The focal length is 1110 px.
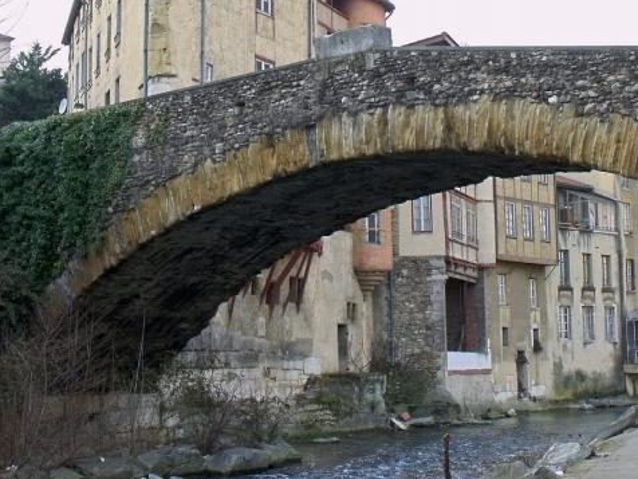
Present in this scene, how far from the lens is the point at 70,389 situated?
16467mm

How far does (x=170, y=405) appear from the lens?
65.3 feet

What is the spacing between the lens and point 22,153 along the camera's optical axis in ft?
55.3

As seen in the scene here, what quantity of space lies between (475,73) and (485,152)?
2.96 ft

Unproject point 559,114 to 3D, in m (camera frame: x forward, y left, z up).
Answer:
(11.78, -2.58, 1.34)

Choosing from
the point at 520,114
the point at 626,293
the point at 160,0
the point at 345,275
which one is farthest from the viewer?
the point at 626,293

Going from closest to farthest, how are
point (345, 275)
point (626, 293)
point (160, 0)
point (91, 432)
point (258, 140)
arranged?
point (258, 140), point (91, 432), point (160, 0), point (345, 275), point (626, 293)

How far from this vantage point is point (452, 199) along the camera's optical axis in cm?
3646

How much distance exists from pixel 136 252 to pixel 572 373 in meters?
32.0

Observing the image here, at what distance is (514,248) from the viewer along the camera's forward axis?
4105 centimetres

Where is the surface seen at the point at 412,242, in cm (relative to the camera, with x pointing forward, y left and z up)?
(3574, -301, -9)

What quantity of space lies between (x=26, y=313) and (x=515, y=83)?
8.19 metres

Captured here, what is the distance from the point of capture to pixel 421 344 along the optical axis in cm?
3466

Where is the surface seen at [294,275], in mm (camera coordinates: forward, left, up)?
(28231, 627, -919)

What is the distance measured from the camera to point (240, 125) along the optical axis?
47.4 feet

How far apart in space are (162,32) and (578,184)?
25728 millimetres

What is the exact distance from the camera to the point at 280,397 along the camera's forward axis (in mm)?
26409

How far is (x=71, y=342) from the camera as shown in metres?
16.3

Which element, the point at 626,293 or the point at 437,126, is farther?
the point at 626,293

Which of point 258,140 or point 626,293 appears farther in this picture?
point 626,293

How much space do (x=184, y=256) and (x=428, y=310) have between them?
19.2 meters

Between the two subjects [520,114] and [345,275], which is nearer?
[520,114]

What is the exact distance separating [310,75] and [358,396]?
1601 cm
